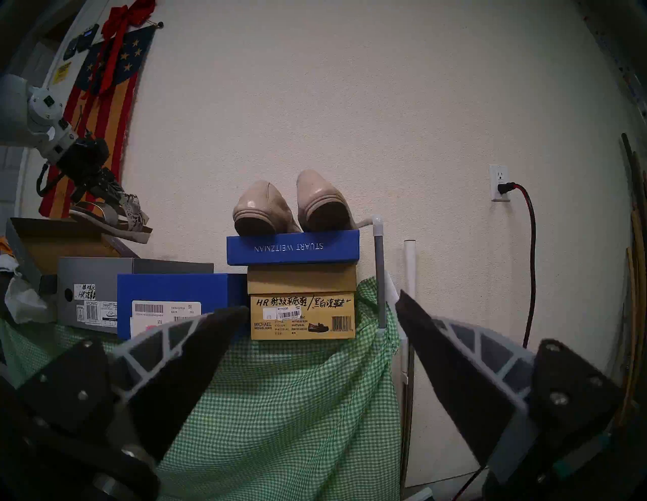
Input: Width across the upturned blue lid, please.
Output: 1.4 inches.
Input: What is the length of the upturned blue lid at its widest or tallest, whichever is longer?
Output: 6.6 inches.
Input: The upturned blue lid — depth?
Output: 11.7 inches.
